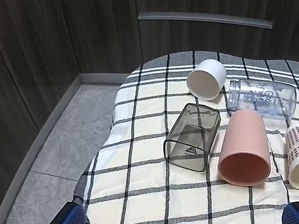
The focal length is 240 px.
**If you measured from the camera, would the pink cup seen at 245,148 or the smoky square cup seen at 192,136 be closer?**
The pink cup

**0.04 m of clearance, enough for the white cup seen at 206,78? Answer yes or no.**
No

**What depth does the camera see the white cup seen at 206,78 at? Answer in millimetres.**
444 mm

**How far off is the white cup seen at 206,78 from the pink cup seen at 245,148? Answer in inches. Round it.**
7 in

